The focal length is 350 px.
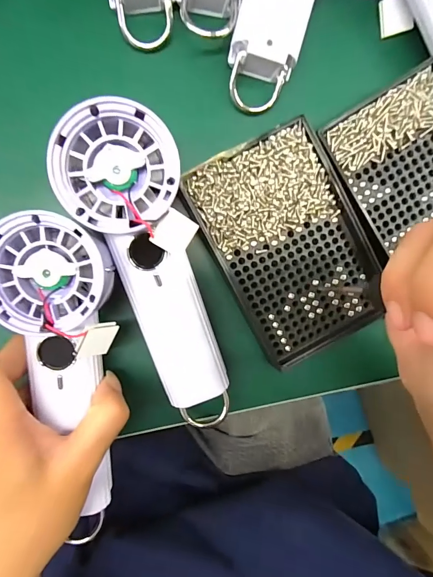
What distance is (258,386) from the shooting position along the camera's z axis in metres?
0.261

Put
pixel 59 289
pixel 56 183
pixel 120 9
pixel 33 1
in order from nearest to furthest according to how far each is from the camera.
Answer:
pixel 56 183
pixel 59 289
pixel 120 9
pixel 33 1

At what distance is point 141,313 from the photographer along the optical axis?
0.209 m

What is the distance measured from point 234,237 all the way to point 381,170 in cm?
10.6

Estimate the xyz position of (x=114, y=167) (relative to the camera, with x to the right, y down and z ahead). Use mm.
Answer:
(-53, -63, 180)

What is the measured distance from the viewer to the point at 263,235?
0.229 m

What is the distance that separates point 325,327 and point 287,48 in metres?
0.173

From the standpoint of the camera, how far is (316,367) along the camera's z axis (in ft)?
0.883

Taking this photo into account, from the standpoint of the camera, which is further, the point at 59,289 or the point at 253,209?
the point at 253,209

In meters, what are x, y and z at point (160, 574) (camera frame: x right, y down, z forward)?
(-0.045, 0.227, 0.277)

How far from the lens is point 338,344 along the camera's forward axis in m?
0.268

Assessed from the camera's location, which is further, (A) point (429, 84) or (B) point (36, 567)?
(A) point (429, 84)

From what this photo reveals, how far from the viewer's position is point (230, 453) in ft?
1.119

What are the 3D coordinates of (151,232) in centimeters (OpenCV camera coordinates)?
(-3.4, -2.9, 17.9)

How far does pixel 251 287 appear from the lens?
0.233 metres

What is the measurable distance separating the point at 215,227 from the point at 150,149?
0.208 ft

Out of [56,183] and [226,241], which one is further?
[226,241]

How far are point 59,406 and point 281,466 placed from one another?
24.2 cm

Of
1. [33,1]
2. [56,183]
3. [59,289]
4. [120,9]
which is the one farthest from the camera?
[33,1]

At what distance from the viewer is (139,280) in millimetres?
200

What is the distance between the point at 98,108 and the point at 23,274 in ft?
0.305

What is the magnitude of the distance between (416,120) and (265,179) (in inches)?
4.14

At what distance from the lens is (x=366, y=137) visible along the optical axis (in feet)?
0.753
